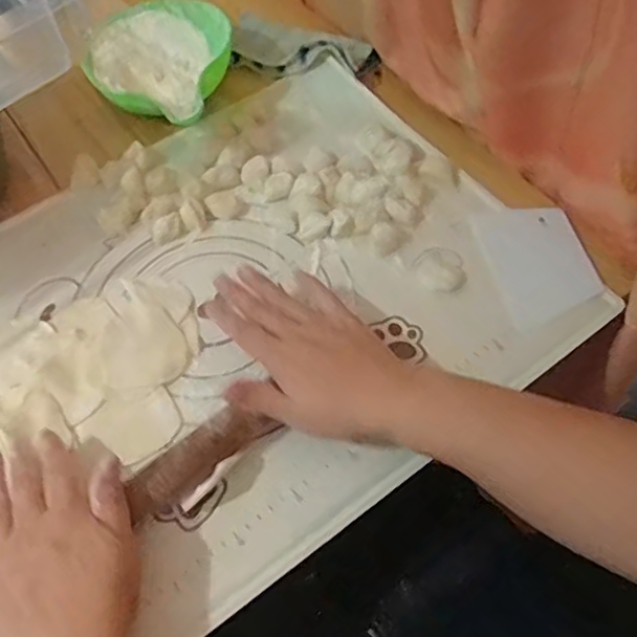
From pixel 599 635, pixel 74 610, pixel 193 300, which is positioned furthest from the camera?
pixel 193 300

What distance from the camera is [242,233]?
575mm

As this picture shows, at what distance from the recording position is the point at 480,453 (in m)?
0.387

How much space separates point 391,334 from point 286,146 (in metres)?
0.236

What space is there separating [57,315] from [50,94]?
27.0 cm

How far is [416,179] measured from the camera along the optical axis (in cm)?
58.9

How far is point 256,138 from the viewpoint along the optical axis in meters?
0.627

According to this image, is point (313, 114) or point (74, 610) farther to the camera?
point (313, 114)

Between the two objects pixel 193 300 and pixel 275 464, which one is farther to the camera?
pixel 193 300

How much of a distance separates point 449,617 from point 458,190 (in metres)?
0.353

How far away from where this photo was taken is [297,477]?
1.480 feet

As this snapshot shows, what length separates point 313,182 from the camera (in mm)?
577

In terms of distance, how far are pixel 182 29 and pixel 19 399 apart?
419 millimetres

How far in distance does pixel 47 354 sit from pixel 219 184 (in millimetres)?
209

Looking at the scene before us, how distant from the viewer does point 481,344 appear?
0.501 metres

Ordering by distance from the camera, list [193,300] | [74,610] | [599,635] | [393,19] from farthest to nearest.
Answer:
1. [393,19]
2. [193,300]
3. [599,635]
4. [74,610]

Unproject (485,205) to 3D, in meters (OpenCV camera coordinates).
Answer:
(0.149, -0.100, 0.579)

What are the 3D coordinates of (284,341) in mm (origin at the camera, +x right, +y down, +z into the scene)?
(-24, 16, 451)

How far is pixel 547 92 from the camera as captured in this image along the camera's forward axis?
484 mm

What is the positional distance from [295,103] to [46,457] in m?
0.420

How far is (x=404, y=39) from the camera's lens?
0.612 metres

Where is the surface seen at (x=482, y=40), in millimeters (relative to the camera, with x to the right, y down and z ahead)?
(123, -209, 487)

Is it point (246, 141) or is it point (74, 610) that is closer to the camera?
point (74, 610)
